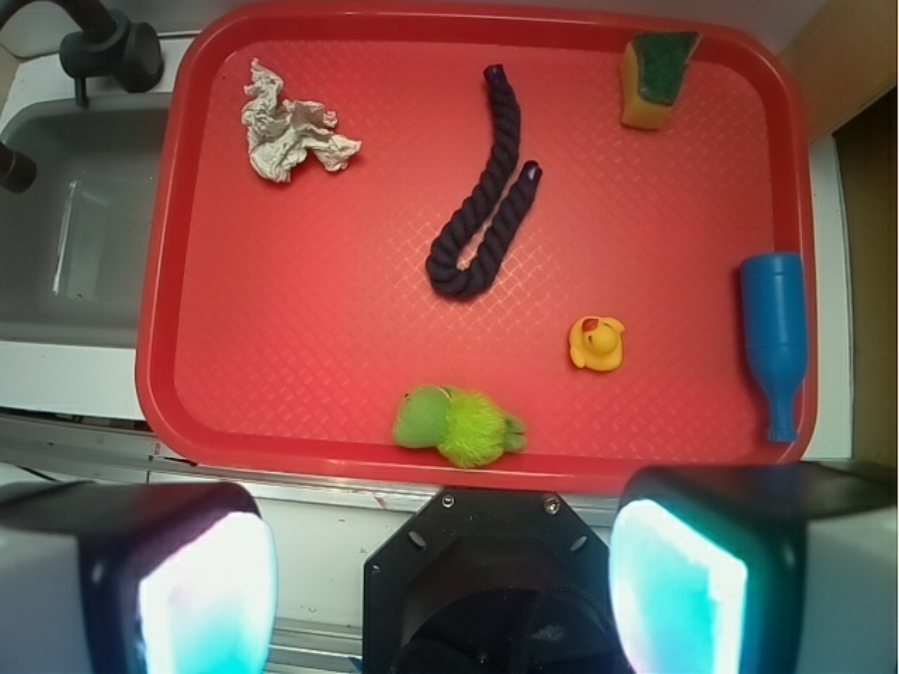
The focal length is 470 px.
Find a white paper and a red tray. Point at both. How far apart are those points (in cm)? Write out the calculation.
White paper: at (290, 127), depth: about 28.6 cm
Red tray: at (211, 437), depth: about 28.1 cm
Difference in the image plane: about 20.0 cm
Depth difference = 28.6 - 28.1 = 0.5 cm
Straight-line distance = sqrt(difference in the image plane^2 + depth difference^2) = sqrt(20.0^2 + 0.5^2) = 20.0 cm
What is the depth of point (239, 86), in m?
0.31
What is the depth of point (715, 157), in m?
0.29
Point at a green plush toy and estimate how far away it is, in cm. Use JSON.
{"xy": [458, 423], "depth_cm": 25.4}
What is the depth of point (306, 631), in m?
0.28
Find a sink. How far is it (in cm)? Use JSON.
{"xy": [70, 254], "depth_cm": 31.0}
